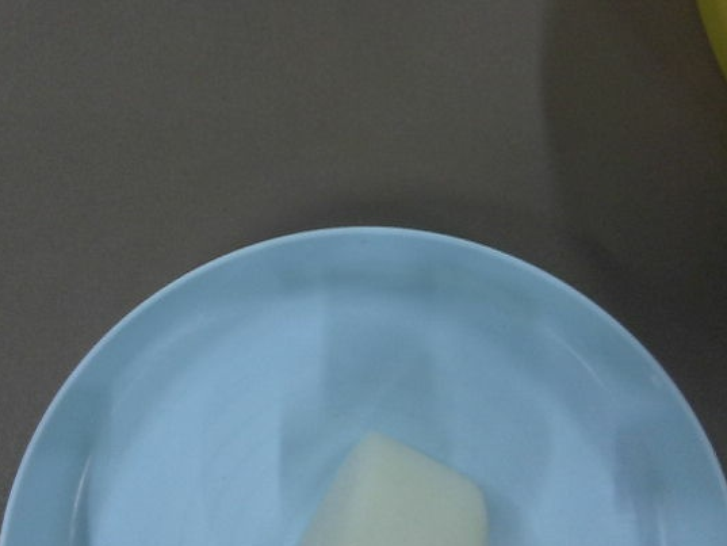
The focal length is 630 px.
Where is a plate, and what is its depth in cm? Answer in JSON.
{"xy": [222, 378], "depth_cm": 17.5}
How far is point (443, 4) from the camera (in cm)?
18.2
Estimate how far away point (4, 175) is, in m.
0.18
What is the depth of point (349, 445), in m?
0.17
